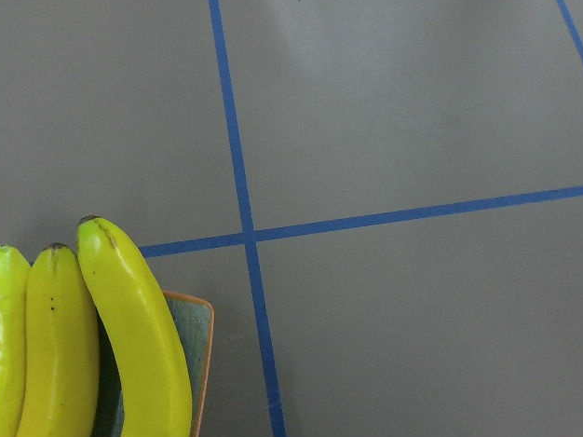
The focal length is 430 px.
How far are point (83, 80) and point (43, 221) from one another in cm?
13.9

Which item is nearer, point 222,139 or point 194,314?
point 194,314

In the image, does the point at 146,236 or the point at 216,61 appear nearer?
the point at 146,236

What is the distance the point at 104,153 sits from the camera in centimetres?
38.7

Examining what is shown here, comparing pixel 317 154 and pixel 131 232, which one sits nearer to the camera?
pixel 131 232

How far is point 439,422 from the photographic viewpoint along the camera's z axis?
35.3 centimetres

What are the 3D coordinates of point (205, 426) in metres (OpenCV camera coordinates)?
(-0.067, 0.161, 0.333)

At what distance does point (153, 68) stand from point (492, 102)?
34.4 centimetres

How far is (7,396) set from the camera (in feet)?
0.823

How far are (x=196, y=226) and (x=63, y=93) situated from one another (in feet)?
0.584

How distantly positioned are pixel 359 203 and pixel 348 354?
13.4 cm

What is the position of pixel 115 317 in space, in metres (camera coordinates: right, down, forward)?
(-0.106, 0.060, 0.261)

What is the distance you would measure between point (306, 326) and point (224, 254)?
0.304ft

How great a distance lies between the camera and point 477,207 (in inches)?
16.27

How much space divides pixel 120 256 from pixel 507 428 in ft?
1.100

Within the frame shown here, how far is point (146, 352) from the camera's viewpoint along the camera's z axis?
0.258 metres

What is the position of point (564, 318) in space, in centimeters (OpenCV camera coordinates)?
(24.8, 9.0, 39.1)

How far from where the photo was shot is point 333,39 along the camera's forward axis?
0.450 meters

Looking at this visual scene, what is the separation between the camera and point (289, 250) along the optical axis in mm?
381

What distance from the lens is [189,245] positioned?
372mm

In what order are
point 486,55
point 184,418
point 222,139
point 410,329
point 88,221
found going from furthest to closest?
point 486,55, point 222,139, point 410,329, point 88,221, point 184,418

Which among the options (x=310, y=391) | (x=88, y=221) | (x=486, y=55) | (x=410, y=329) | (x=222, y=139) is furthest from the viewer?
(x=486, y=55)

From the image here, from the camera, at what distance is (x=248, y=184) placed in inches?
15.50
